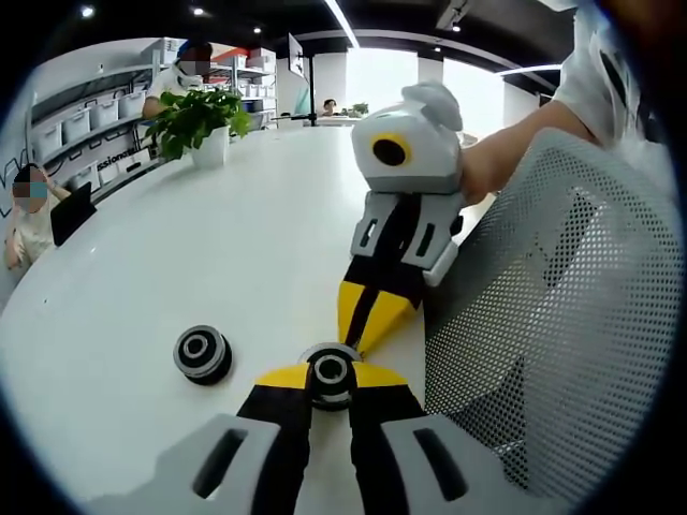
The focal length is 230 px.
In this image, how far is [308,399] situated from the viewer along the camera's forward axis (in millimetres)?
83

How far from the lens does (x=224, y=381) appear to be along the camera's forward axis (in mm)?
126

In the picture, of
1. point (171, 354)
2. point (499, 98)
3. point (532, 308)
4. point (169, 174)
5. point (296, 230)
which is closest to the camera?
point (532, 308)

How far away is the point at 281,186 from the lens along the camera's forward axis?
0.41 m

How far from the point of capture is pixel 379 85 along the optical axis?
3821mm

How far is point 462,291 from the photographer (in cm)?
17.4

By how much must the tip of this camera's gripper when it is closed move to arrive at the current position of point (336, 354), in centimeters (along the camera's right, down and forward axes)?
(-0.6, -0.2, 1.5)

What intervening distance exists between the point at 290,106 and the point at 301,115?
11.657 ft

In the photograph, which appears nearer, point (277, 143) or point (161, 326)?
point (161, 326)

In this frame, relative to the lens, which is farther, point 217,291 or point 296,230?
point 296,230

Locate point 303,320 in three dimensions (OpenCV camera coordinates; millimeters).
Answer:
(-29, 46, 173)

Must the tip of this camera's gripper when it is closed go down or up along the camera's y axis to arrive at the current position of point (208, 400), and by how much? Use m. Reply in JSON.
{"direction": "down", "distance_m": 0.035}

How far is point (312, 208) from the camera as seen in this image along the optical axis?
32.7 cm

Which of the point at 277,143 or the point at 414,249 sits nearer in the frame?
the point at 414,249

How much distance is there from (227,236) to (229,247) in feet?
0.10

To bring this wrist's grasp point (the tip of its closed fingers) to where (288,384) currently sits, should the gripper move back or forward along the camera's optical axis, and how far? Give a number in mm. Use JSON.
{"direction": "back", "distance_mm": 27}

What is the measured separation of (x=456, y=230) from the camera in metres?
0.15

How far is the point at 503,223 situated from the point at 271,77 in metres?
4.88

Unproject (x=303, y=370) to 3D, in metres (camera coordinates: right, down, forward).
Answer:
(-0.018, 0.053, 0.100)

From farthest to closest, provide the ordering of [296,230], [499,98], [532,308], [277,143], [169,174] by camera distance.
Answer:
[499,98] > [277,143] > [169,174] > [296,230] > [532,308]

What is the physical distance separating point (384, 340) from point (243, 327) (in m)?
0.11

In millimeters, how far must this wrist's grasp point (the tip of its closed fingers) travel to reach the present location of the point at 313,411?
38

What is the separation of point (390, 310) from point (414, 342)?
1.83 inches

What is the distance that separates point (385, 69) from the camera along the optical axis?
3581mm

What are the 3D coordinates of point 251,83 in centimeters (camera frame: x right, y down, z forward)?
(-164.6, -331.6, 301.2)

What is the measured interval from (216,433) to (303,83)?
5.64 meters

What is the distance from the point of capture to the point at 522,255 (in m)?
0.12
